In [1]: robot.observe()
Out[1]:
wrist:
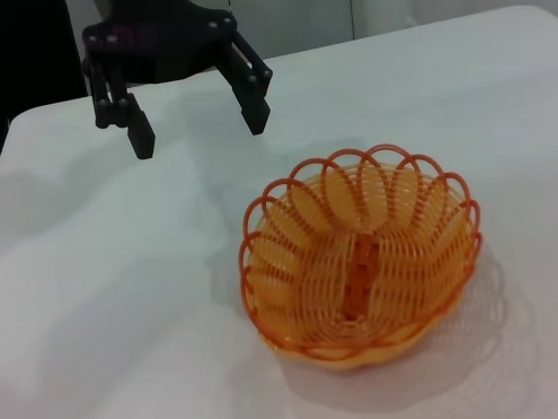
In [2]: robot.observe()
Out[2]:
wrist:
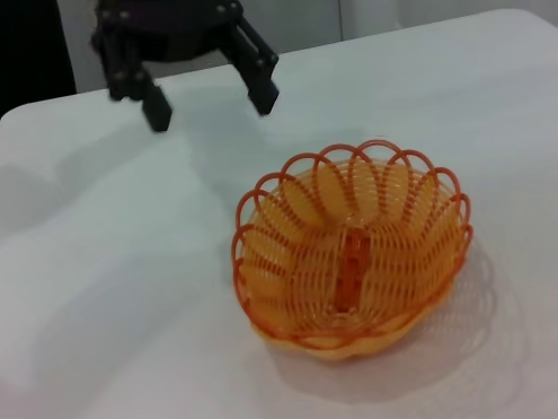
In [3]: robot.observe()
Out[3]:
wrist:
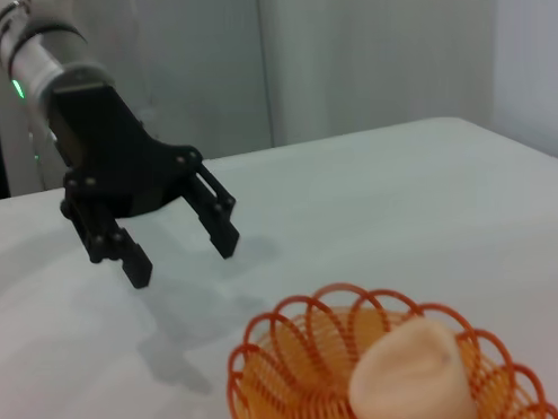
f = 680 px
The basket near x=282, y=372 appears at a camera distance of 370mm.
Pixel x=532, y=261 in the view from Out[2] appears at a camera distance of 449mm.
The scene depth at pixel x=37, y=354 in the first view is 428mm.
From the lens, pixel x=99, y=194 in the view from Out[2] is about 569mm away.
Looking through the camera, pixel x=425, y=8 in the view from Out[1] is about 1311mm away.
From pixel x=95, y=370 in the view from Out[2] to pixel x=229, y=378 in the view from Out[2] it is 81mm.
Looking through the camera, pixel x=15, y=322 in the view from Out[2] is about 449mm away.
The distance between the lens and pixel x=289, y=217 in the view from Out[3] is 637mm.
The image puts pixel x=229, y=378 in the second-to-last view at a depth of 392mm.
